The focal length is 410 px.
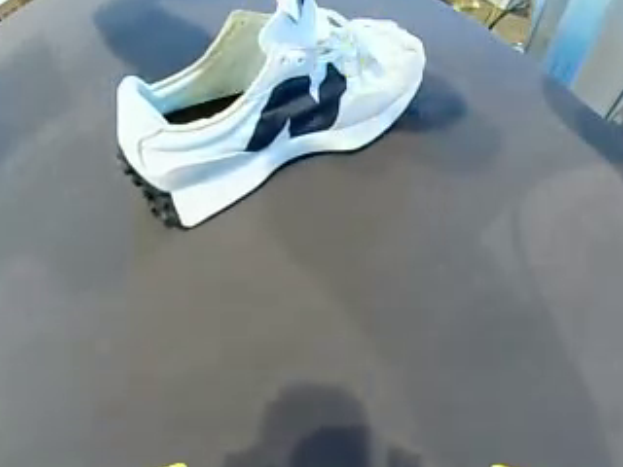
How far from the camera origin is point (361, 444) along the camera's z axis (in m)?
0.24

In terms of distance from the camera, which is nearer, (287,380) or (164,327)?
(287,380)

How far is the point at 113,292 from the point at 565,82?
0.84 metres

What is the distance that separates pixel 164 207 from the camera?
31.7cm

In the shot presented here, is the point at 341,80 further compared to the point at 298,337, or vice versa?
the point at 341,80

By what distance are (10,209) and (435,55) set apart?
50.0cm

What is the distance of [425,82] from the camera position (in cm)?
41.1

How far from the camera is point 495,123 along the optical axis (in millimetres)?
379

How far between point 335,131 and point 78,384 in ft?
0.94

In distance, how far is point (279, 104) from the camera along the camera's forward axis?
0.961 ft

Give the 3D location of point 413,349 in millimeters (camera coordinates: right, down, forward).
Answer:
(70, 78, 267)

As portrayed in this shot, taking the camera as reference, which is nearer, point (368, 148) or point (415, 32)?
point (368, 148)

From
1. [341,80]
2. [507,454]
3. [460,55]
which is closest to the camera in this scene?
[507,454]

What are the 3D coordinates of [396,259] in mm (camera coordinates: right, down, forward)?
(63, 19, 303)

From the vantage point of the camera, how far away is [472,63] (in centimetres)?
43.3

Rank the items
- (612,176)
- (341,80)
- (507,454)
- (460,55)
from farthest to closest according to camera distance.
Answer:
(460,55), (612,176), (341,80), (507,454)

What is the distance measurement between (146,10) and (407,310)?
23.51 inches

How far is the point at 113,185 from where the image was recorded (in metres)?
0.36

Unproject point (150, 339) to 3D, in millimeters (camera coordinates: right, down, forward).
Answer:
(-120, 74, 280)

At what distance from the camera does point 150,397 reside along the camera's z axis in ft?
0.85

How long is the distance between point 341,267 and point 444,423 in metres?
0.13

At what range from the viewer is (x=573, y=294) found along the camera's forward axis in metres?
0.28

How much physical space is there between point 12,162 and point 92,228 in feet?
0.65
